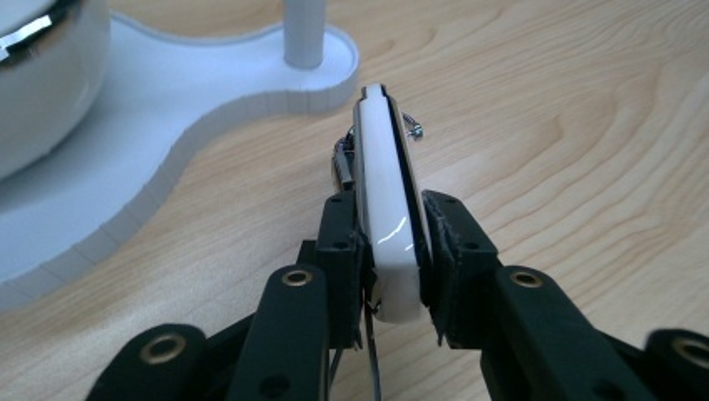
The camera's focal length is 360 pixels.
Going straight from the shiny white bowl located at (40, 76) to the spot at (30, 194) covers 5cm.
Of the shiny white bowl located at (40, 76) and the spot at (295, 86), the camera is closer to the shiny white bowl located at (40, 76).
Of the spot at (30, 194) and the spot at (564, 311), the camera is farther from the spot at (30, 194).
